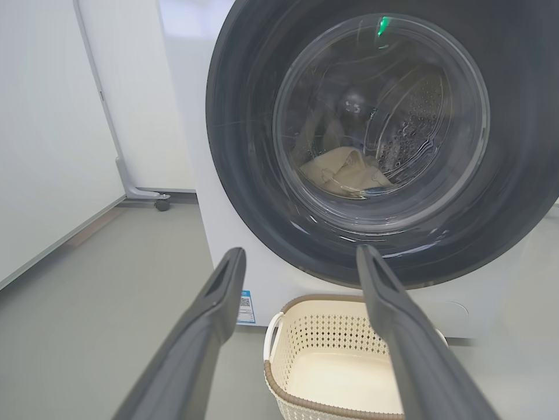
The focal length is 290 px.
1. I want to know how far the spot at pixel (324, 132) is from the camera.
That's 50.9 centimeters.
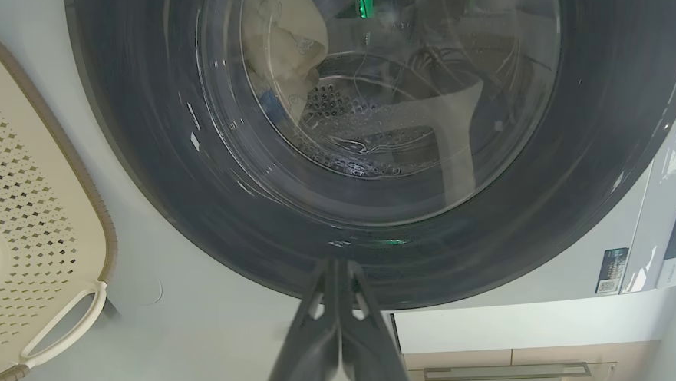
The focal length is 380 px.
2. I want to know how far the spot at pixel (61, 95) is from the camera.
That's 37.3 centimeters.
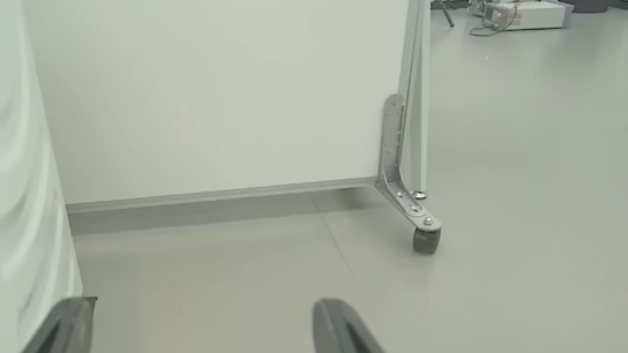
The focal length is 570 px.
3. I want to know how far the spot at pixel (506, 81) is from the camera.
That's 235.6 centimeters.
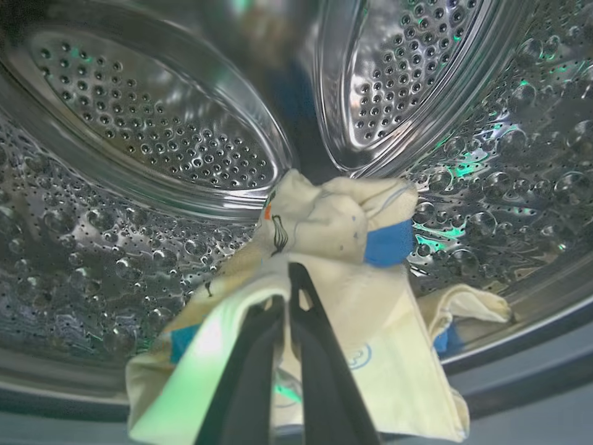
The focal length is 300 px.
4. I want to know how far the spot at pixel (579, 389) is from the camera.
That's 11.1 centimeters.
